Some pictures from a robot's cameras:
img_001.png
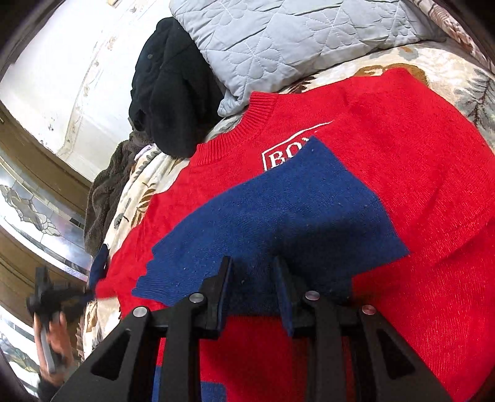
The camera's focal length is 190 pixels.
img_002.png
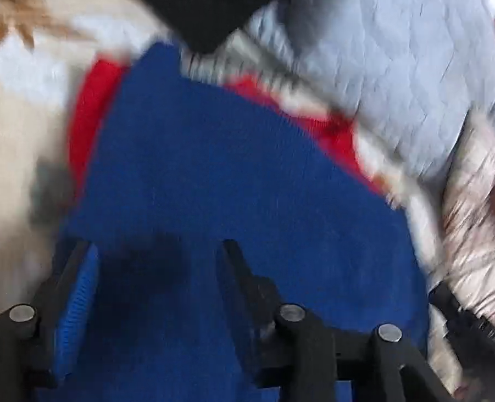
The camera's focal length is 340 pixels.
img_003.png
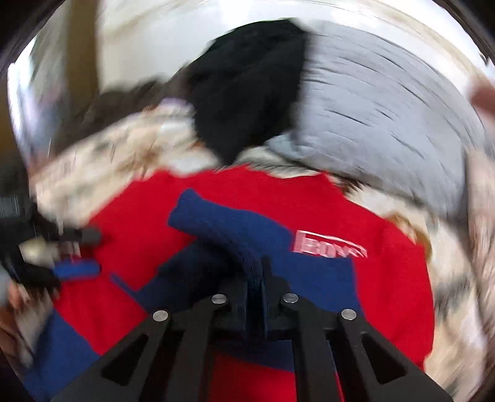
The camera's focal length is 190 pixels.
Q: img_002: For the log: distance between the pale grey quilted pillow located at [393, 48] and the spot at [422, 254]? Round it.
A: That's roughly 30 centimetres.
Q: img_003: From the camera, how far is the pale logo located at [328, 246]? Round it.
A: Depth: 19 centimetres.
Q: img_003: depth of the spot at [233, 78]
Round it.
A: About 31 centimetres from the camera.
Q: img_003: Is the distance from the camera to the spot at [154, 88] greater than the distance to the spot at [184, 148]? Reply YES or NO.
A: YES
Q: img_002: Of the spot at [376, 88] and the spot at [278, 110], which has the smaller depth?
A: Closer: the spot at [278, 110]
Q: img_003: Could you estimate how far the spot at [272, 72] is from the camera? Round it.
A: Depth: 28 centimetres.
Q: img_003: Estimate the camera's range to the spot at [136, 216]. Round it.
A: Its depth is about 18 centimetres.
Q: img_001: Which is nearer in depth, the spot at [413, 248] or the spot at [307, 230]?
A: It's the spot at [413, 248].
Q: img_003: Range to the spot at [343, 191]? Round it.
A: Approximately 28 centimetres.
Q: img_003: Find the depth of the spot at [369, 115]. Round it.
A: It's about 25 centimetres away.
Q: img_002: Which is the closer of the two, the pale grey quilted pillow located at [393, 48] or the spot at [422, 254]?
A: It looks like the pale grey quilted pillow located at [393, 48] is nearer.
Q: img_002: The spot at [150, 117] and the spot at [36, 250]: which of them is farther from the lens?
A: It would be the spot at [150, 117].
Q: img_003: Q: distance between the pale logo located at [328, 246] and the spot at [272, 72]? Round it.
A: 31 centimetres
